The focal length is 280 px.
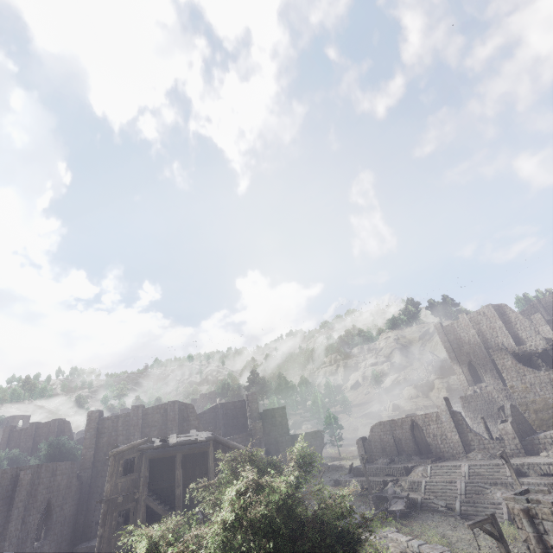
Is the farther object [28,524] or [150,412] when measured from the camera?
[150,412]

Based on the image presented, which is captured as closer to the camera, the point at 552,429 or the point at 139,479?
the point at 139,479

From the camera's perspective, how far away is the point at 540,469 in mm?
23734

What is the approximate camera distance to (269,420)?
1852 inches

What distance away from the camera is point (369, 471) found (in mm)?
36188

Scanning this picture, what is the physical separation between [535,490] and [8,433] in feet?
247

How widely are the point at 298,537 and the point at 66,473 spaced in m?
32.4

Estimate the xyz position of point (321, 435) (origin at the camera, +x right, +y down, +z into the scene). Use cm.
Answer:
(777, 2730, 4734)

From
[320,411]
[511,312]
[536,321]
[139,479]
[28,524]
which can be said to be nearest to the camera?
[139,479]

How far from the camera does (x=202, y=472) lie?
2188 cm

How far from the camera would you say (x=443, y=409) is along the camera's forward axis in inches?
1319

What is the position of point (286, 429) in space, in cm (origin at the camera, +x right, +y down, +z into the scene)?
(167, 2578, 4647)

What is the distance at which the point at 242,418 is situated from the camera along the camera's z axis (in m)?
43.1

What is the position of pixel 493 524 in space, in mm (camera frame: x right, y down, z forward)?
(9351, 10653, 11898)

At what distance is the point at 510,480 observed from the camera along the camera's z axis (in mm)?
24016

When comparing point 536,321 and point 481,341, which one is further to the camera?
point 481,341

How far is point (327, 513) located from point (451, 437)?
3340cm

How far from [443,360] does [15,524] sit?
3343 inches

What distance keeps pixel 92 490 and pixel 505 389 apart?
56056mm

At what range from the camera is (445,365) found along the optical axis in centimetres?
7456

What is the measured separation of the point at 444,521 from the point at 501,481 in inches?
243

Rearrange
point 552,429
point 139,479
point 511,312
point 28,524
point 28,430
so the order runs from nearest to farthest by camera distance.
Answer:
point 139,479 → point 28,524 → point 552,429 → point 511,312 → point 28,430

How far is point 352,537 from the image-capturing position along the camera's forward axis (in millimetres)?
7832
